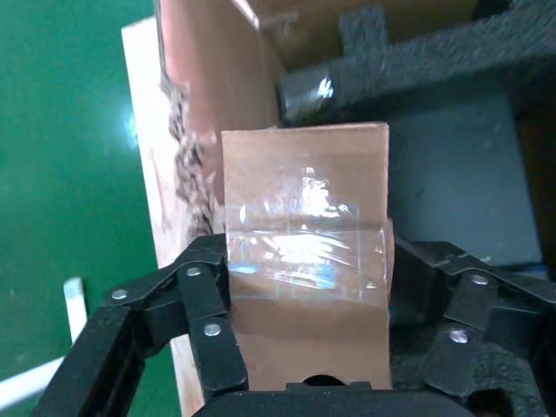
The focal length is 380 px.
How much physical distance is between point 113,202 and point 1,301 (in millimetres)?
214

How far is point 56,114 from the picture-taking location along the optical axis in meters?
0.442

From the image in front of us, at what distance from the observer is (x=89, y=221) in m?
0.433

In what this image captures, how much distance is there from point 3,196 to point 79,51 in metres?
0.204

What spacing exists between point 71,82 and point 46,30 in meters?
0.070

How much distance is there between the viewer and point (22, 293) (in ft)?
1.529

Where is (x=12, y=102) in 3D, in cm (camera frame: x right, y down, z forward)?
(-32.2, -12.8, 46.0)

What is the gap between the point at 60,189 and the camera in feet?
1.457

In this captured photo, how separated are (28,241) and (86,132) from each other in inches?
6.15

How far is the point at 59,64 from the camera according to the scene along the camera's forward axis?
43.8cm

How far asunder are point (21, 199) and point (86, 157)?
0.358 feet

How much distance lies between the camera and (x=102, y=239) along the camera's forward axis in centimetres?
42.9

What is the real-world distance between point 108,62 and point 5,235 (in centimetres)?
25.2

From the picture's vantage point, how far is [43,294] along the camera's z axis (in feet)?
1.499

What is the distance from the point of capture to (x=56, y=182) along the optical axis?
445mm

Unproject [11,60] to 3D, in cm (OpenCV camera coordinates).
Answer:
(-32.1, -17.8, 45.7)

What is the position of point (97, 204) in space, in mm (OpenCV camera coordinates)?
(-204, -4, 430)

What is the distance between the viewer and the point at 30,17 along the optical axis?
1.468ft
